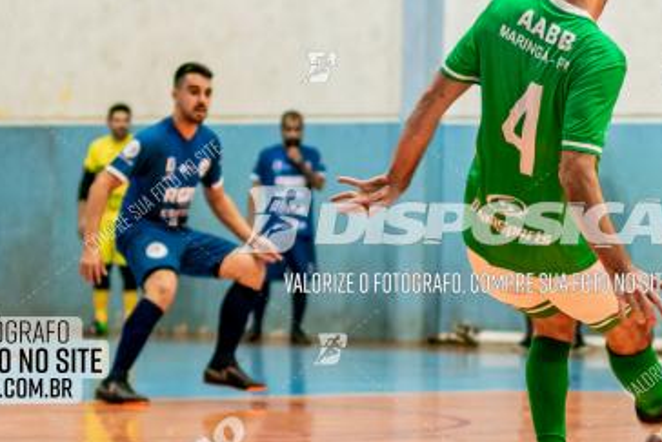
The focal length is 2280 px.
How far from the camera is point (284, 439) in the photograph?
38.7 ft

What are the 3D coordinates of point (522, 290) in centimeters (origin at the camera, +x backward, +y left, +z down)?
(-826, -70, 25)

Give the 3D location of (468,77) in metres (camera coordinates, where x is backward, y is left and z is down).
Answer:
(-8.35, -0.50, -0.53)

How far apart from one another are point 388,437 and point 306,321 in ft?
45.1

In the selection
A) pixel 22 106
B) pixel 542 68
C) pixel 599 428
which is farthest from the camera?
pixel 22 106

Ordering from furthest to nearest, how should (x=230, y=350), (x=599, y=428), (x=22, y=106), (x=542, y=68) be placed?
(x=22, y=106) > (x=230, y=350) > (x=599, y=428) > (x=542, y=68)

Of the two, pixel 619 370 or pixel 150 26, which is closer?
pixel 619 370

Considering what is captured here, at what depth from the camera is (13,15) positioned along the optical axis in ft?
92.4

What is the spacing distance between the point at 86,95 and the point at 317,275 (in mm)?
3936

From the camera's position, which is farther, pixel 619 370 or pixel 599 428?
pixel 599 428

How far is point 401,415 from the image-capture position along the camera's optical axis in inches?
545

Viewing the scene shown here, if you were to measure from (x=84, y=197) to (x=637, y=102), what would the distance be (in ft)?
21.3

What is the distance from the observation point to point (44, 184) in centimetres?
2824

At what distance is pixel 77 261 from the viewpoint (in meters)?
27.8

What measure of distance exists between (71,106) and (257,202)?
3613 millimetres

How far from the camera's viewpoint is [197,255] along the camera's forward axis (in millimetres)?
14837

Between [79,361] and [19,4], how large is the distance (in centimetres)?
911

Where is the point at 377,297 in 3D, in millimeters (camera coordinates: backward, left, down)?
(-25553, -519, 855)

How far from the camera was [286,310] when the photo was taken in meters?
26.0

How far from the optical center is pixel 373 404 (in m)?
14.7

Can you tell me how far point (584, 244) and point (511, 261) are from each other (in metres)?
0.28

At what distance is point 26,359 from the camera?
19209mm

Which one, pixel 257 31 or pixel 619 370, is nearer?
pixel 619 370
